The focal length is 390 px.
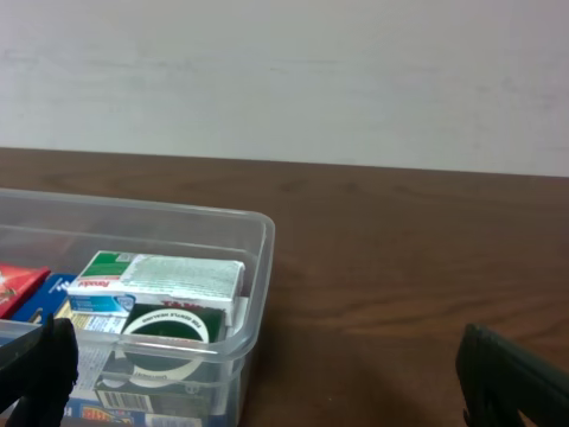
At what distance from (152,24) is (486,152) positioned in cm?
52.6

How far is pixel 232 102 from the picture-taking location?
571 mm

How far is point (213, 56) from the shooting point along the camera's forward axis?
1.763ft

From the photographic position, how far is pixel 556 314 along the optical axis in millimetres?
353

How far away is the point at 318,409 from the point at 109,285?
0.165m

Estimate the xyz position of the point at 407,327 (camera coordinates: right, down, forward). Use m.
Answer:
(0.103, 0.096, 0.328)

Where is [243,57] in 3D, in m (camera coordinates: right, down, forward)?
(-0.058, -0.220, 0.538)

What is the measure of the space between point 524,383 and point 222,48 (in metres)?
0.544

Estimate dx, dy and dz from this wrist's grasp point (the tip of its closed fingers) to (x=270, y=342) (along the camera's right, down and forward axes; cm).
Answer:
(-0.7, 6.8, 21.1)

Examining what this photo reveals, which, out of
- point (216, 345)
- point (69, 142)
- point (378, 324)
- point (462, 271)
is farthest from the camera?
point (69, 142)

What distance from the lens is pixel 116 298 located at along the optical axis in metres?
0.260

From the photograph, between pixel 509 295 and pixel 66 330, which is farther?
pixel 509 295

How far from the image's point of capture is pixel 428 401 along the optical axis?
0.886ft

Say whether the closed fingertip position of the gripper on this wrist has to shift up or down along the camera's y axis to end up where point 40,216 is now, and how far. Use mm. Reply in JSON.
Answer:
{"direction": "up", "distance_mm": 32}

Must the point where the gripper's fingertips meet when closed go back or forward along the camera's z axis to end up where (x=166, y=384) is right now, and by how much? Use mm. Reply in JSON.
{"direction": "forward", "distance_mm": 118}

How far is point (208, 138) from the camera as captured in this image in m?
0.600

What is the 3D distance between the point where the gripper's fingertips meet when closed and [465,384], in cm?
4.9

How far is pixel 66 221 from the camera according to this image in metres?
0.301

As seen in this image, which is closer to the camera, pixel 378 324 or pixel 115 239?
pixel 115 239

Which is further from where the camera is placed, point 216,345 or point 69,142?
point 69,142

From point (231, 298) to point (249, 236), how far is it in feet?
0.178

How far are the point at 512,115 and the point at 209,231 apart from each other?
502 mm

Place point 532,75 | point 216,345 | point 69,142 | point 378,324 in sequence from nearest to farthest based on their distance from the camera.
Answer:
1. point 216,345
2. point 378,324
3. point 532,75
4. point 69,142

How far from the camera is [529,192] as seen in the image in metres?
0.571

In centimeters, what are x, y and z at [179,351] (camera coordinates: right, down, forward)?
(-5.3, 6.9, 19.0)

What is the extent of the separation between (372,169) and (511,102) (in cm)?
21.3

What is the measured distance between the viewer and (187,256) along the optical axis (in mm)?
310
